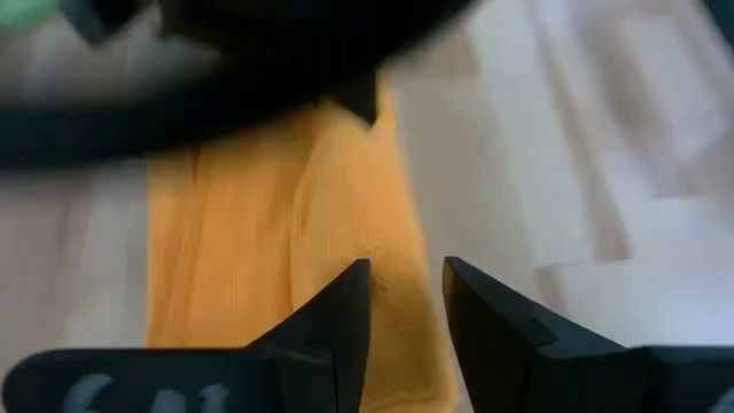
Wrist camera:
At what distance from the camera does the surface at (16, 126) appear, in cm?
16.3 centimetres
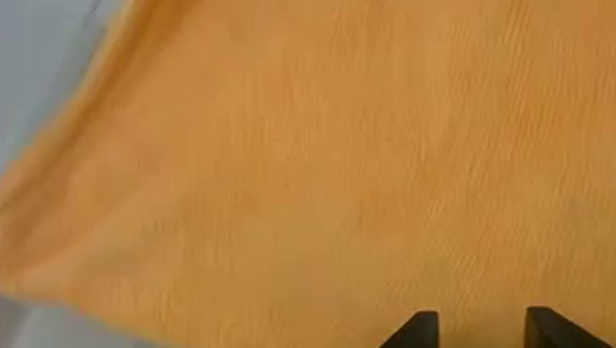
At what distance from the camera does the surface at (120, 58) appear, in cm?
19.7 centimetres
